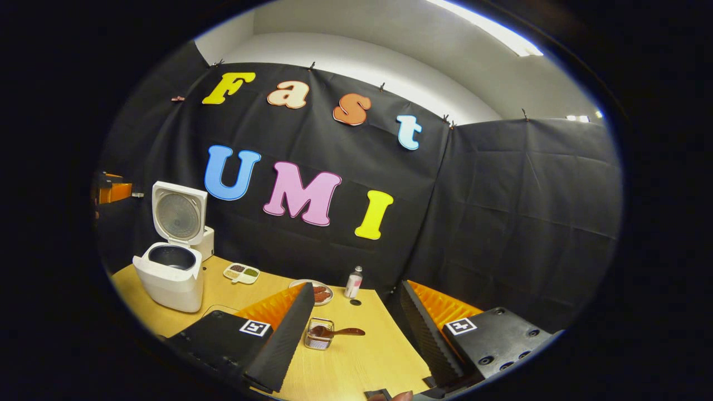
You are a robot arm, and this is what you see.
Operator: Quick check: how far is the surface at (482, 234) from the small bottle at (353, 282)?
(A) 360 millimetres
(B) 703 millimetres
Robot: (B)
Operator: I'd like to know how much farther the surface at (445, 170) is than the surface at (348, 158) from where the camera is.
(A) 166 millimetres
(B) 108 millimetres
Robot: (A)
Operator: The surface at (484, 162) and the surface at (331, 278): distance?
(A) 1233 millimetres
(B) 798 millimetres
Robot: (A)
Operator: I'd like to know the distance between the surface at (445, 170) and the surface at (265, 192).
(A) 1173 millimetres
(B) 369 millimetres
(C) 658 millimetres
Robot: (A)
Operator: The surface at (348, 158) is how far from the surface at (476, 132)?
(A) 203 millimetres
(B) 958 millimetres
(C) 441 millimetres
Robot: (B)
